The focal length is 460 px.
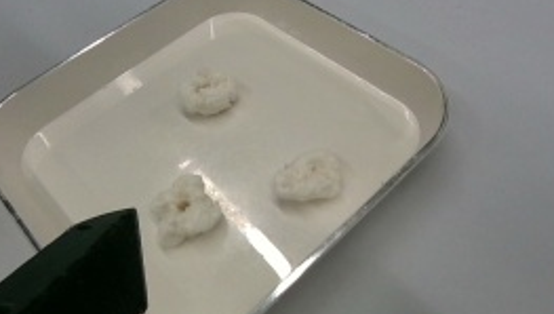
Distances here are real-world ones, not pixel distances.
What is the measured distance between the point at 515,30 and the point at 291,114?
116 mm

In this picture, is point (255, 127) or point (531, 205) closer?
point (531, 205)

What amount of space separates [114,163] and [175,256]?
0.180 ft

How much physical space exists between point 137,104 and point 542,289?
180mm

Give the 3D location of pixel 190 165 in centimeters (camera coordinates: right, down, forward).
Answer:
(-3.5, 0.4, 18.9)

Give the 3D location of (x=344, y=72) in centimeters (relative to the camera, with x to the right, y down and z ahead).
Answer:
(3.1, -3.8, 20.9)

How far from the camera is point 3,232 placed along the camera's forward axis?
0.19 metres

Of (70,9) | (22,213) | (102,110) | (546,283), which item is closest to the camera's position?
(546,283)

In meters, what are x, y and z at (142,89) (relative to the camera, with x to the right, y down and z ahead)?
(-0.062, -0.031, 0.221)

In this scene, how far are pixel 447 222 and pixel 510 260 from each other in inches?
0.96

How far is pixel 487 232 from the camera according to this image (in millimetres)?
155

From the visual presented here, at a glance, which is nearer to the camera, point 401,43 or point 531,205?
point 531,205

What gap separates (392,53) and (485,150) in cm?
5.4

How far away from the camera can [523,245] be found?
0.492 ft

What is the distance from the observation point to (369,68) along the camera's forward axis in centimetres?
20.0

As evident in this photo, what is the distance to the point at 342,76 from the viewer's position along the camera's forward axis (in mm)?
208

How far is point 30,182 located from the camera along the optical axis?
0.643ft

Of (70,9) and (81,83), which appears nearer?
(81,83)

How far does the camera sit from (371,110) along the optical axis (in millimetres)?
193

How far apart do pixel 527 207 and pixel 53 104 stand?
20.4 centimetres

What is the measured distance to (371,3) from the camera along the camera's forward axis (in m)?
0.24

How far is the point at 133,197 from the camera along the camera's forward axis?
0.18 metres

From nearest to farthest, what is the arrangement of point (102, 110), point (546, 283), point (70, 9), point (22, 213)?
point (546, 283) < point (22, 213) < point (102, 110) < point (70, 9)
